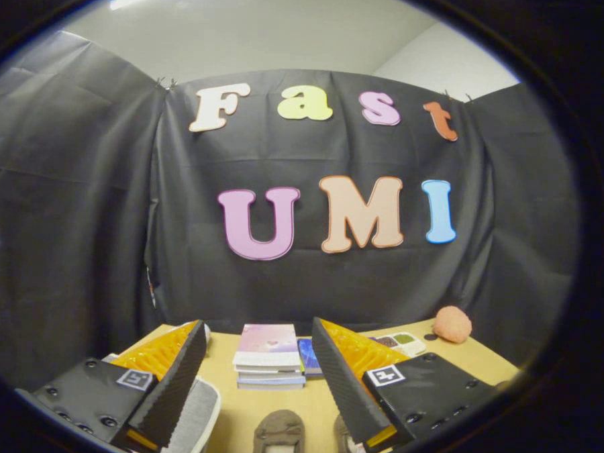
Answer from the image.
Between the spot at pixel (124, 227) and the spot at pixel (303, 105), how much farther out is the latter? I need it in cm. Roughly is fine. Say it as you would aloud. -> Twenty-four centimetres
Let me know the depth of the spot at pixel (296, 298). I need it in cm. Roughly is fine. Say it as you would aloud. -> Eighty-six centimetres
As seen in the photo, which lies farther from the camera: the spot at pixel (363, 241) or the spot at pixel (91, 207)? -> The spot at pixel (363, 241)
